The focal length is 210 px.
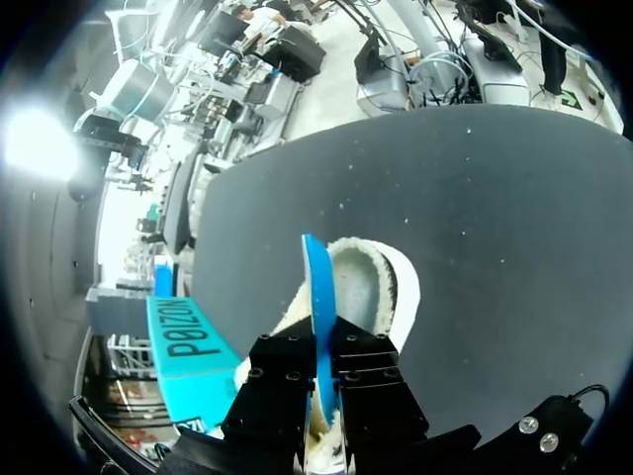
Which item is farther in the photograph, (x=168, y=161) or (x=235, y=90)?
(x=168, y=161)

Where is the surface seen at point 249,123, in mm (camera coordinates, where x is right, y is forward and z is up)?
(-761, 1849, 1266)

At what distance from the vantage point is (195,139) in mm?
3170

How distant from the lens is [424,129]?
0.157 m

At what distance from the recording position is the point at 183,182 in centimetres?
111.0

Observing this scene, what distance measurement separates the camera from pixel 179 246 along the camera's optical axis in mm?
1013

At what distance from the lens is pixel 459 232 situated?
0.133 m

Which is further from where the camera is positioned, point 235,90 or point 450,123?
point 235,90

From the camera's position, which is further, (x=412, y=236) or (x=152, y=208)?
(x=152, y=208)

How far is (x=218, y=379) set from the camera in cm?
26.0

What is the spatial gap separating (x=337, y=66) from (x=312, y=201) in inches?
74.36

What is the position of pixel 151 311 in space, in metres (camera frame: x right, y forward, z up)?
(-0.414, 0.364, -0.165)

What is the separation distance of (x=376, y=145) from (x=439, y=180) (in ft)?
0.255

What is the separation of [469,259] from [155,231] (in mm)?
4550

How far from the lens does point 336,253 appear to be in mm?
146

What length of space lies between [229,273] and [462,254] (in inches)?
14.49

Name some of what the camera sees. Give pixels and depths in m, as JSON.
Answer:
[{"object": "thin blue insole", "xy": [317, 296], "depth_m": 0.107}, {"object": "shoe", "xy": [381, 282], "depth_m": 0.123}]

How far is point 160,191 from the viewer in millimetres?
3048
